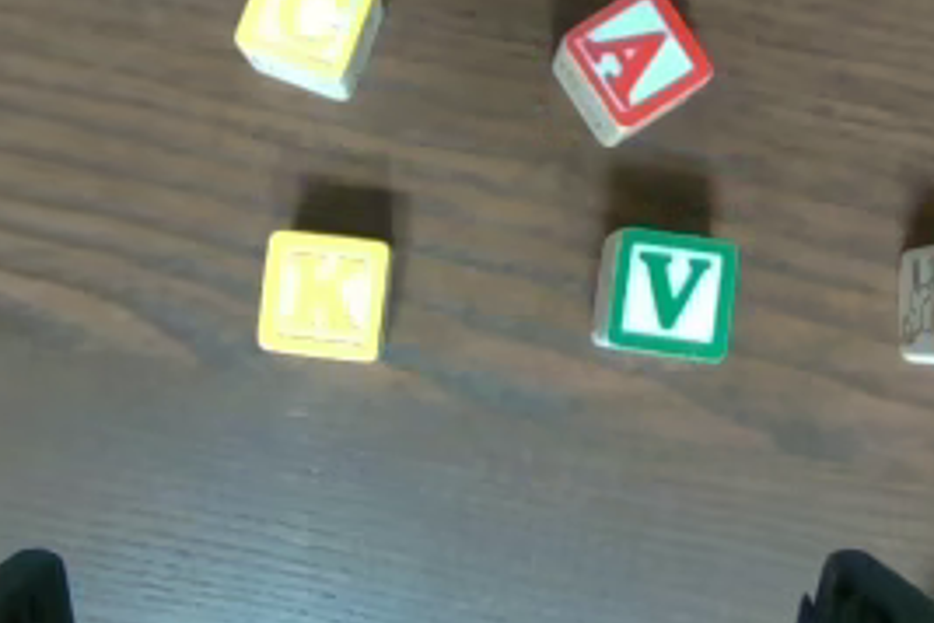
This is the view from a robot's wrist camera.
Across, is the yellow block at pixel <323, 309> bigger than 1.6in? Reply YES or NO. NO
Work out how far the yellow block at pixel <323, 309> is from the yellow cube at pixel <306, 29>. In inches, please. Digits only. 2.8
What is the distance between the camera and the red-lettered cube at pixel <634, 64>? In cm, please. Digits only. 28.9
